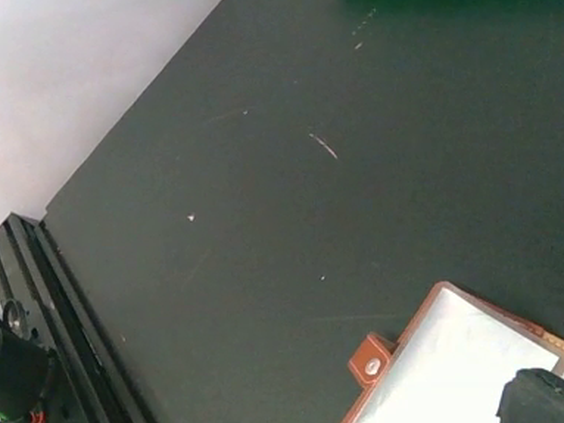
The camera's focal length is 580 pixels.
How far is the point at column 186, row 103 away from the point at column 168, row 364?
A: 29.8 centimetres
B: 151.0 centimetres
C: 87.9 centimetres
D: 51.2 centimetres
-> A: 29.8 centimetres
the point at column 15, row 304 or the point at column 168, row 364 nearer to camera
A: the point at column 15, row 304
B: the point at column 168, row 364
-> B: the point at column 168, row 364
Is the point at column 237, row 154 nearer to the camera than the point at column 370, row 227, or the other way round?
A: the point at column 370, row 227
B: the point at column 237, row 154
-> A: the point at column 370, row 227
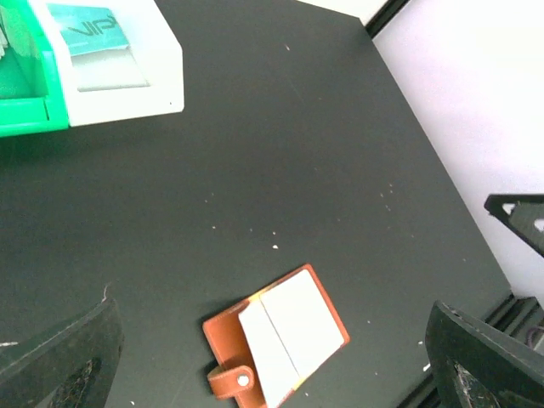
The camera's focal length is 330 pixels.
How far is the point at column 309, row 215 away from the point at column 207, row 233?
A: 40.3 centimetres
B: 15.1 centimetres
C: 9.2 centimetres
D: 24.7 centimetres
-> B: 15.1 centimetres
the point at column 193, row 387 or the point at column 439, row 23 nearer to camera
A: the point at column 193, row 387
B: the point at column 439, row 23
-> A: the point at column 193, row 387
Is the point at column 207, row 233 nearer to the camera than the point at column 154, row 368, or the other way round?
A: the point at column 154, row 368
B: the point at column 207, row 233
-> A: the point at column 154, row 368
